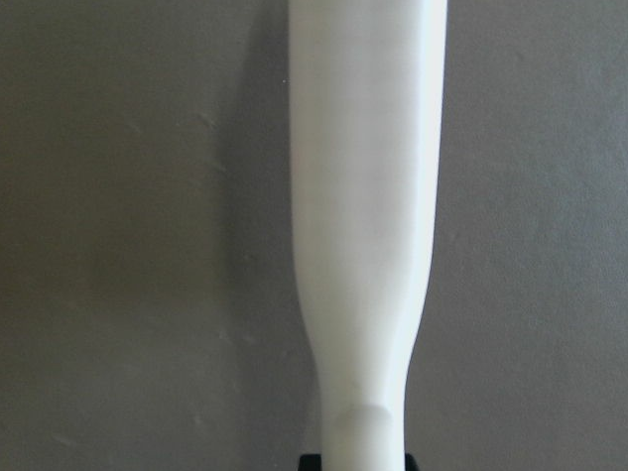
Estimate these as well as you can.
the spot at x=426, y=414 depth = 20.8 centimetres
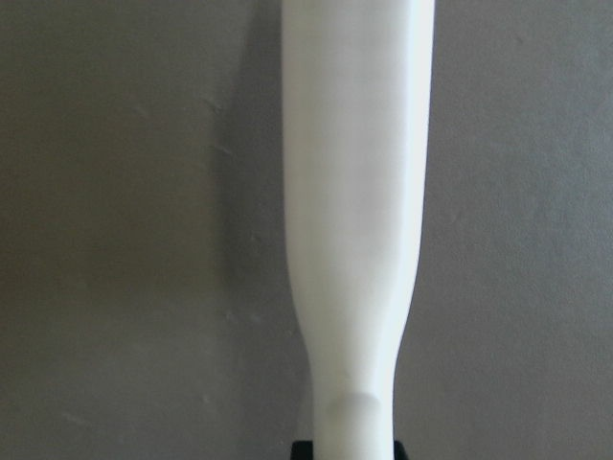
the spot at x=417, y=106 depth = 16.0 centimetres
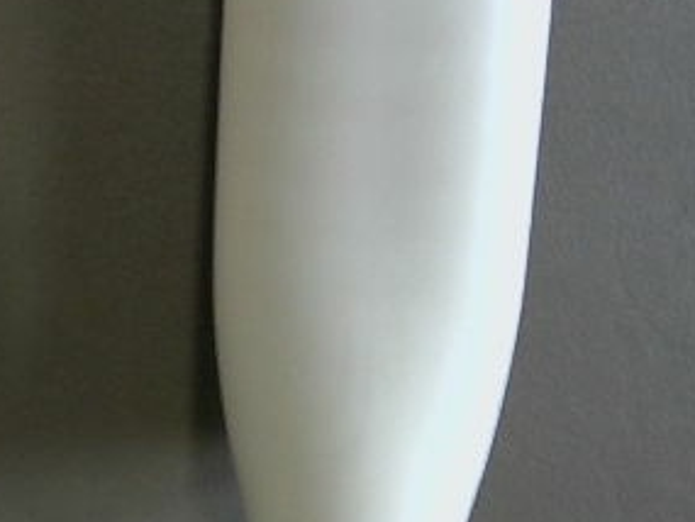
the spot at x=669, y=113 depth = 19.7 centimetres
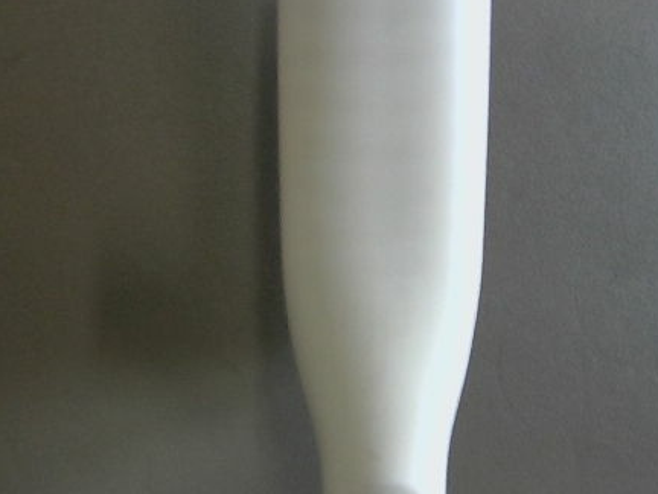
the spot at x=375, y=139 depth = 12.5 centimetres
